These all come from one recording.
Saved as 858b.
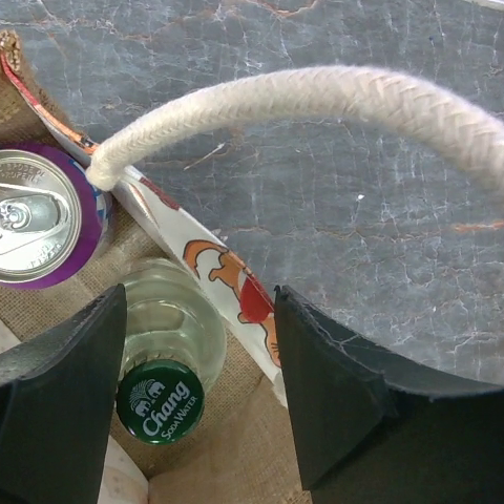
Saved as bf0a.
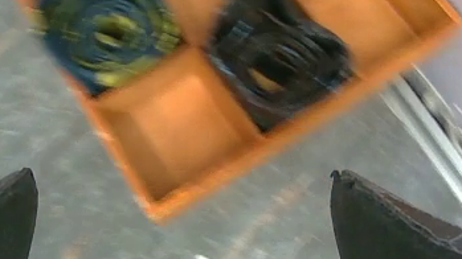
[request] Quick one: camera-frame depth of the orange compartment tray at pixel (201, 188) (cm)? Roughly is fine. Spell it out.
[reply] thirty-four centimetres
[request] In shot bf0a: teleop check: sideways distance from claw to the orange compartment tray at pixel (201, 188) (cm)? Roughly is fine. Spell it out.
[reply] right one centimetre
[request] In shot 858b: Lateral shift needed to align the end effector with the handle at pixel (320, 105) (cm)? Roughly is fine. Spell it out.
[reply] right two centimetres
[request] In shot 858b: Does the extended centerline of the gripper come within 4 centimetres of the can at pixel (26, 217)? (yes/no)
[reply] no
